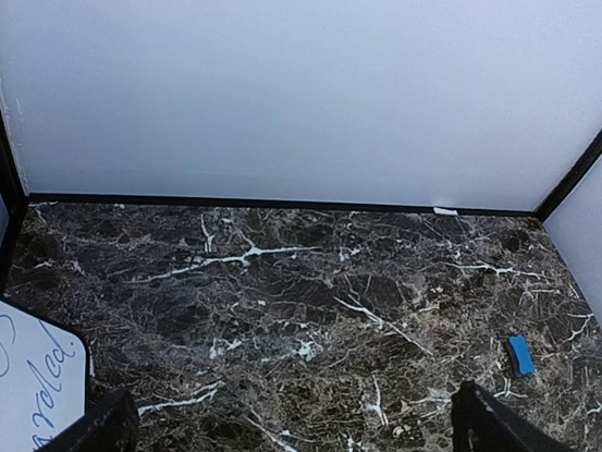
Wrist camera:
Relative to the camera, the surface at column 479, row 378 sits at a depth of 49.1 centimetres.
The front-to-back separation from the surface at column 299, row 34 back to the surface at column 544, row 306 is 21.3 centimetres.
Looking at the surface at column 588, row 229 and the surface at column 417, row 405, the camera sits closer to the surface at column 417, row 405.
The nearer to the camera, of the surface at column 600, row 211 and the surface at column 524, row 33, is the surface at column 524, row 33.
